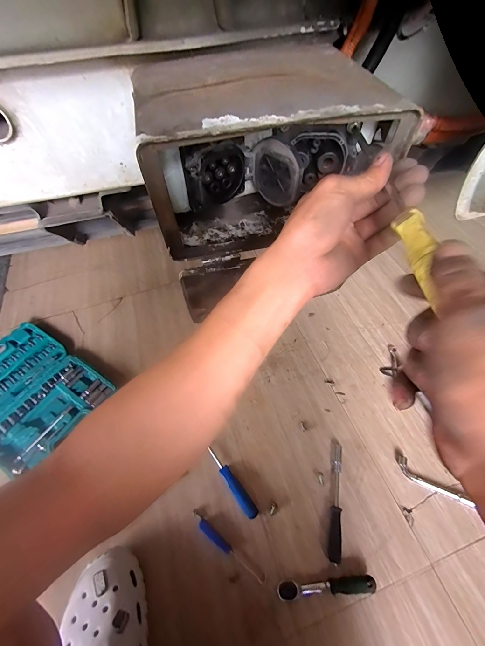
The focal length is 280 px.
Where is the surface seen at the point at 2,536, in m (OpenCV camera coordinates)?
(-0.141, 0.125, 0.164)

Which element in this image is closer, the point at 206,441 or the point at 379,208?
the point at 206,441

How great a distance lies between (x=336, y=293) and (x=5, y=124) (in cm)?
73.4

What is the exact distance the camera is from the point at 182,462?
0.21 metres

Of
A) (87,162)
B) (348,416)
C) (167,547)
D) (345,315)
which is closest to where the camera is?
(87,162)

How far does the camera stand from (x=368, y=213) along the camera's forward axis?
0.25m

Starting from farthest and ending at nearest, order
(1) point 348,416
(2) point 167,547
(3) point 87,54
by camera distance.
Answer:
(1) point 348,416 > (2) point 167,547 > (3) point 87,54

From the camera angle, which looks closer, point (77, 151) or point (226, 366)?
point (226, 366)

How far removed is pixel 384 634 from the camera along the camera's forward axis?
41.0cm

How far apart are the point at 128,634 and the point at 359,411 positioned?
522 millimetres

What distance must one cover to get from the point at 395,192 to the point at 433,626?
61.0 centimetres

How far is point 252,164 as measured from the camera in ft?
1.01

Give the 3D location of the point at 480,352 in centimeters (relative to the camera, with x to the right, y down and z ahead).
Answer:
(10.8, 1.3, 12.7)

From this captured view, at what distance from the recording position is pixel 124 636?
0.38 meters

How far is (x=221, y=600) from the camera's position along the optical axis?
442mm

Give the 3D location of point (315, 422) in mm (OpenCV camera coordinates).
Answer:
(156, 213, 600)

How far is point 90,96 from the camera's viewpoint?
0.33 m

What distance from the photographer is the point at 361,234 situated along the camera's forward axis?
0.847 feet

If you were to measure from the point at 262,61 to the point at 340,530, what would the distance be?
684mm

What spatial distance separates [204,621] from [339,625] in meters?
0.21

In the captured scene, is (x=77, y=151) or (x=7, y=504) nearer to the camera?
(x=7, y=504)

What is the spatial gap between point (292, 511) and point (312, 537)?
49 mm

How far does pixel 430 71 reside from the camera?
0.44 meters
